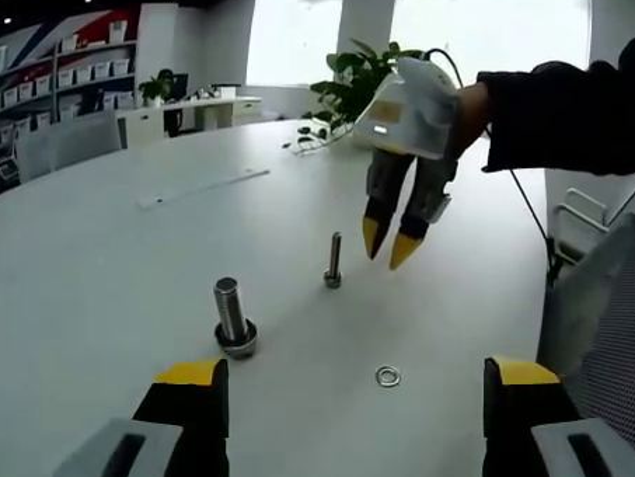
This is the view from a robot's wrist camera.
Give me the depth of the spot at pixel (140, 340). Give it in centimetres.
about 22.0 cm
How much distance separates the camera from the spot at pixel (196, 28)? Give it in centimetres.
about 416.0 cm
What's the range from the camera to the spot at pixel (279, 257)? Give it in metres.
about 0.351 m
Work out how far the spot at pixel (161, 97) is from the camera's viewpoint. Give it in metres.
about 2.635 m
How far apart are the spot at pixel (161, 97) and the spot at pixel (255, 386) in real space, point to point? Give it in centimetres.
about 336.7 cm
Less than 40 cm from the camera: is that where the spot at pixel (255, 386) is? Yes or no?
yes
